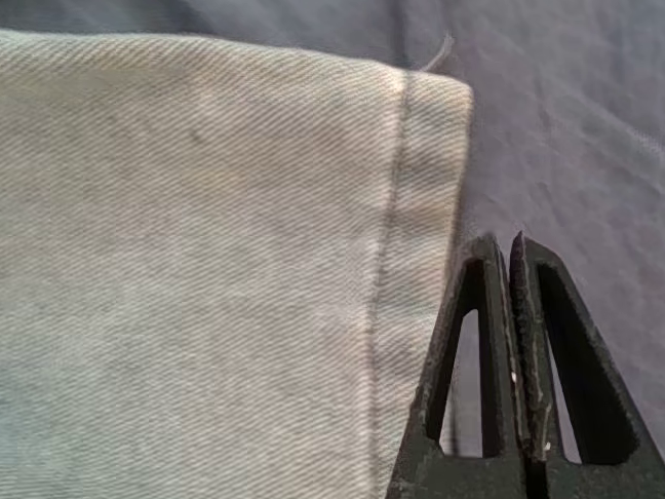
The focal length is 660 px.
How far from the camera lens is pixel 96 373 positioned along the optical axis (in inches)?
6.95

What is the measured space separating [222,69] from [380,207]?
5.0 centimetres

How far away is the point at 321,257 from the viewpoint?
16.7 cm

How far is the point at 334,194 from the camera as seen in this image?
6.50 inches

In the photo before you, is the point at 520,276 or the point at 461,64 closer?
the point at 520,276

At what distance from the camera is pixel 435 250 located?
162mm

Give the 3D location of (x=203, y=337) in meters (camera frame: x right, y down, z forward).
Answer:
(-0.031, 0.022, 0.172)

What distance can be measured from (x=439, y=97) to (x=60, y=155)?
0.096 m

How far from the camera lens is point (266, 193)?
169 millimetres

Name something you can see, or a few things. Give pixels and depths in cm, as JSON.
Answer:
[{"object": "leg hem", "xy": [402, 217], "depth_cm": 16.2}]

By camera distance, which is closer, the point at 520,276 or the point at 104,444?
the point at 520,276

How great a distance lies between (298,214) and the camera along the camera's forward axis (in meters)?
0.168

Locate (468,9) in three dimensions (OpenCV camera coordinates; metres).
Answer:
(0.034, -0.059, 0.163)

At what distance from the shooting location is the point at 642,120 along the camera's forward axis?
0.154 metres

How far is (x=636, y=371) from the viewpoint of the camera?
147mm

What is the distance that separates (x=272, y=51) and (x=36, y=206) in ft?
0.238

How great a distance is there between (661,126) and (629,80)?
0.046ft
